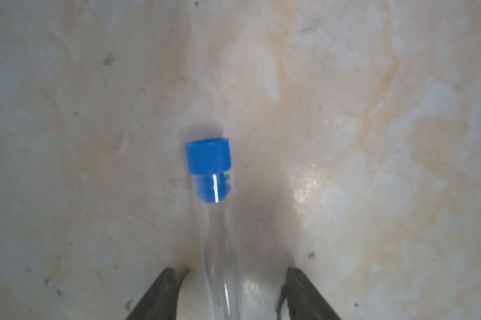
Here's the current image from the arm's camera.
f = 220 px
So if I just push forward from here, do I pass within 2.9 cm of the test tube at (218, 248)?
Yes.

